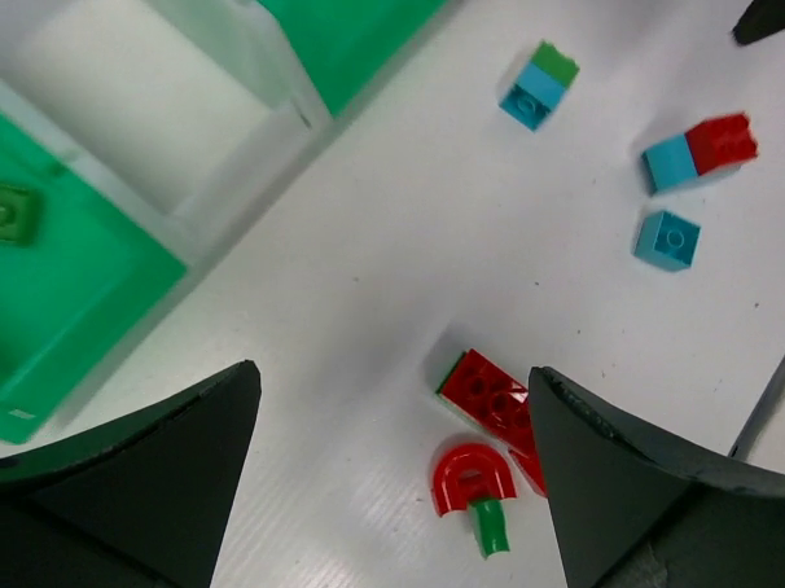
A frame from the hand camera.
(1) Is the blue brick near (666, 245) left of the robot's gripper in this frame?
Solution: no
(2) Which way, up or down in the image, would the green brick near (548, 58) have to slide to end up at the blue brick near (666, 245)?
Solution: down
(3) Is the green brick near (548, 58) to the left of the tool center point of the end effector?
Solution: no
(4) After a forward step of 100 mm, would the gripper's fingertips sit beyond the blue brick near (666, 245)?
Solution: no
